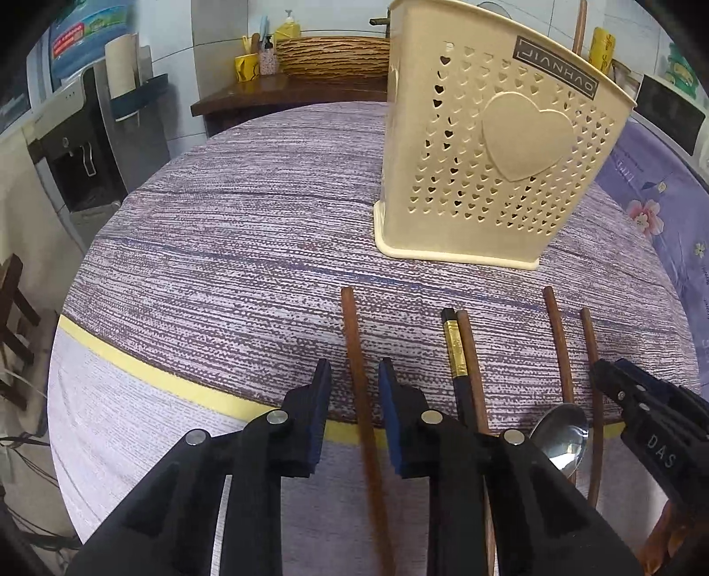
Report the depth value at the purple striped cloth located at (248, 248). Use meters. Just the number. 0.176
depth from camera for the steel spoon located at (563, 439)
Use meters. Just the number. 0.090
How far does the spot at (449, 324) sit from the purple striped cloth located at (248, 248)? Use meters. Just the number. 0.138
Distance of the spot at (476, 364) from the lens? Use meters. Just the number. 0.131
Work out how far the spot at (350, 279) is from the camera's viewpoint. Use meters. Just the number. 0.164
